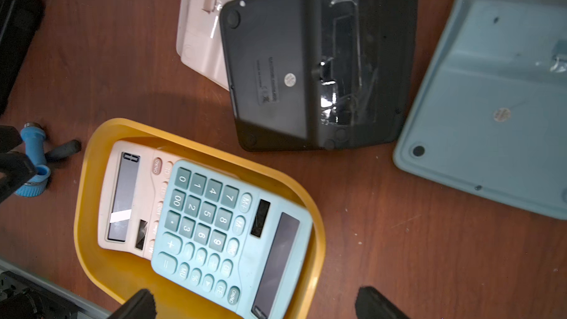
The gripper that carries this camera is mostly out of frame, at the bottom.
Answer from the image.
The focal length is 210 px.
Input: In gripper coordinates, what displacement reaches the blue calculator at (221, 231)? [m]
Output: left: 0.035, down: 0.038 and forward: 0.092
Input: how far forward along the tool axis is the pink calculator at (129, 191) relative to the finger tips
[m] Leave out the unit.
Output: 0.136
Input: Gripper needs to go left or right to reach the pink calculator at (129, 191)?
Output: left
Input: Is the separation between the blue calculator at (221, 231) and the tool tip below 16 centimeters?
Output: yes
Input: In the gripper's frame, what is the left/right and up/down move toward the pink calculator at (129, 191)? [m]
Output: left: 0.140 and down: 0.024
